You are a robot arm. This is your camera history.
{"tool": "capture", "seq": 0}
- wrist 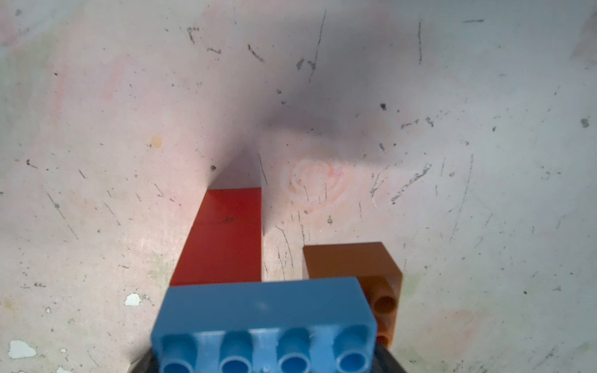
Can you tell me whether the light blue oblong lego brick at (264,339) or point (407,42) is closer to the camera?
light blue oblong lego brick at (264,339)
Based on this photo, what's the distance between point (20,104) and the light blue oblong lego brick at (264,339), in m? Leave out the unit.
0.170
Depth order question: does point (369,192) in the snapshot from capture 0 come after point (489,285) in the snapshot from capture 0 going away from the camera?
No.
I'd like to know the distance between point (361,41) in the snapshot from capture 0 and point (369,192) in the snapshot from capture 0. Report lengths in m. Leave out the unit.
0.076
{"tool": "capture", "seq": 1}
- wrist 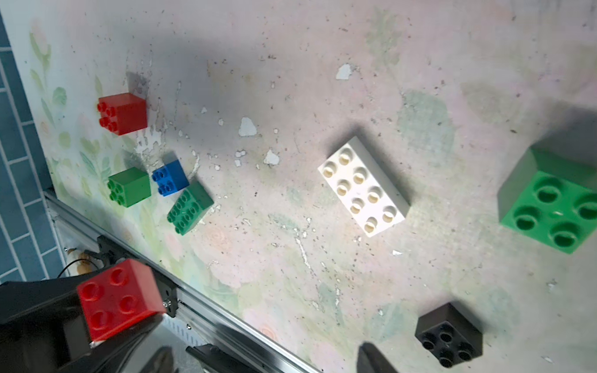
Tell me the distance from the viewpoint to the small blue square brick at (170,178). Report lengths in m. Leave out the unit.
0.325
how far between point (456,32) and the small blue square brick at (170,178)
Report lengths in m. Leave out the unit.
0.285
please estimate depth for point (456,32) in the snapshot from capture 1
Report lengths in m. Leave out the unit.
0.185
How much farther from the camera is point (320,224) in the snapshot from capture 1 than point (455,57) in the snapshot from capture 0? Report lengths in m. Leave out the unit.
0.116
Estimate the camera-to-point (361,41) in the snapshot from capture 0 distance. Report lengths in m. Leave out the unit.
0.151
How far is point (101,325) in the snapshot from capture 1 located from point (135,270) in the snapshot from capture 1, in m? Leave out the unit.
0.030
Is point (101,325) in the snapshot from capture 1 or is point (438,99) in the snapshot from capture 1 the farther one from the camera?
point (438,99) in the snapshot from capture 1
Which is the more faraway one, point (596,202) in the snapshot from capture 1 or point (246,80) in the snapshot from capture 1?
point (246,80) in the snapshot from capture 1
